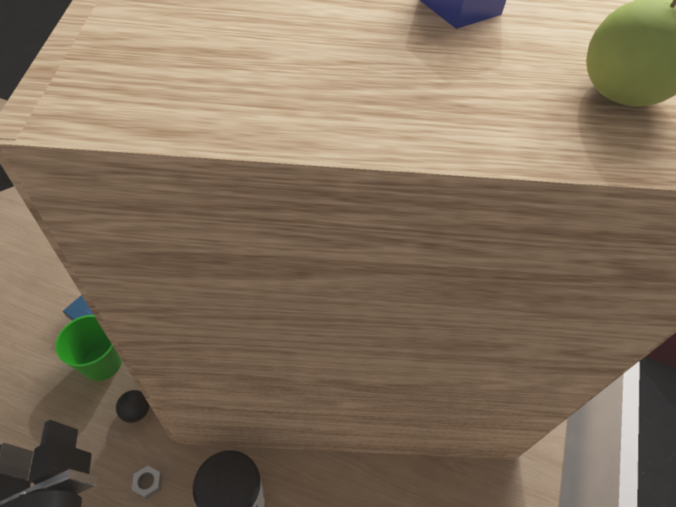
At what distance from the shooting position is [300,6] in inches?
14.79

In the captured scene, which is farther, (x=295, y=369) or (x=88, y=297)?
(x=295, y=369)

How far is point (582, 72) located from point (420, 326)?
8.59 inches

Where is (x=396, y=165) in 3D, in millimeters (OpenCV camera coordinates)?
(32, -48, 284)

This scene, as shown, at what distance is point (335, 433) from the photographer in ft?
2.119

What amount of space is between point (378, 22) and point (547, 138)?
150 mm

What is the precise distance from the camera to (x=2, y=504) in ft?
1.051

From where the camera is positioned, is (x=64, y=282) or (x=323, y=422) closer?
(x=323, y=422)

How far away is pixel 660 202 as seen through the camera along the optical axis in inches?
11.64

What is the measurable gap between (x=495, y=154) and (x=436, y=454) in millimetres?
527

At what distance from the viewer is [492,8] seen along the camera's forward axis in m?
0.378

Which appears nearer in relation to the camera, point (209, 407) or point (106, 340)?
point (209, 407)

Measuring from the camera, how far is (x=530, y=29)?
37.9 centimetres

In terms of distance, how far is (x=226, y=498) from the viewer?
561mm

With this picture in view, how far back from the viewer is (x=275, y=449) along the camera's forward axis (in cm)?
70.1

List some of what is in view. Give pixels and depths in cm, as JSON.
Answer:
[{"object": "nut", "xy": [141, 477], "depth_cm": 66.0}, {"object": "ball", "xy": [132, 406], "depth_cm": 68.1}, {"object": "cup", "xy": [87, 348], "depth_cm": 75.1}]

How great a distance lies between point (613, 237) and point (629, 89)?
88 millimetres

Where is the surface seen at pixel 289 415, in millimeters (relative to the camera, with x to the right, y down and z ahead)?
(-56, 186, 596)
